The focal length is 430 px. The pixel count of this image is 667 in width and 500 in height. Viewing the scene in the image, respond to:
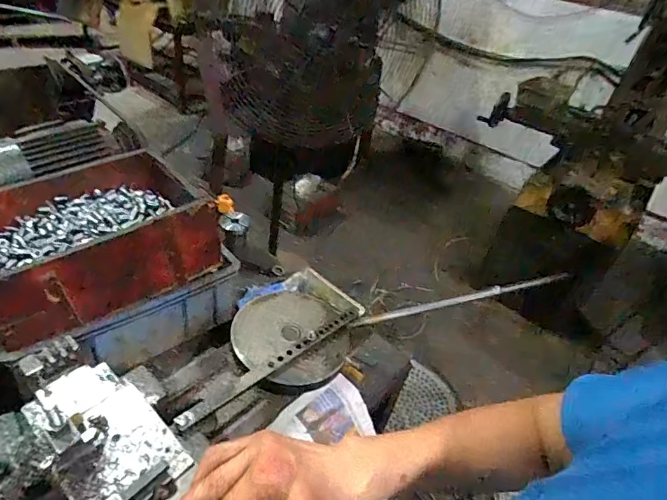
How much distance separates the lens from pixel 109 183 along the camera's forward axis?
0.83 m

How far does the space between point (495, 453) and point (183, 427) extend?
1.235 ft

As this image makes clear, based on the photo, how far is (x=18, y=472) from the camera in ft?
1.58

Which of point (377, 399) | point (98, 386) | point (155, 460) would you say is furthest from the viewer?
point (377, 399)

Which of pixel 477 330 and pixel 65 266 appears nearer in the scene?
pixel 65 266

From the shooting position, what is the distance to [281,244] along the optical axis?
2514mm

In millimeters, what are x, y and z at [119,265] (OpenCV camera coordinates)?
(-331, 24, 648)

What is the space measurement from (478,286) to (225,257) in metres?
1.65

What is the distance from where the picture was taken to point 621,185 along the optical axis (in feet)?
5.81

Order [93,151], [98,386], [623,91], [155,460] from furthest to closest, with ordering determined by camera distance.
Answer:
1. [623,91]
2. [93,151]
3. [98,386]
4. [155,460]

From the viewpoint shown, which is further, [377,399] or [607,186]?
[607,186]

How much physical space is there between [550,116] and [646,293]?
2.830 ft

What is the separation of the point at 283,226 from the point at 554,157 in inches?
53.78

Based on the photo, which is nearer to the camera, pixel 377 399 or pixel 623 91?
pixel 377 399

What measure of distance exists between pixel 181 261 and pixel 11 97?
0.79 metres

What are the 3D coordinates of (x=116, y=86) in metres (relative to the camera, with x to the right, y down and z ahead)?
(-0.665, -0.498, 1.283)

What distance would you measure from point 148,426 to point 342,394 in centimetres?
35.7

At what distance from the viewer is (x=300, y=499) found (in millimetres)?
298

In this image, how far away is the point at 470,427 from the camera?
387mm

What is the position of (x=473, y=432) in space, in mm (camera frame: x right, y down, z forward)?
(120, 157, 383)

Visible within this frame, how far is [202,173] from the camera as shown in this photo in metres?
2.82

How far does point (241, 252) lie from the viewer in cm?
102.9

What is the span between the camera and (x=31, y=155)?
2.803 ft
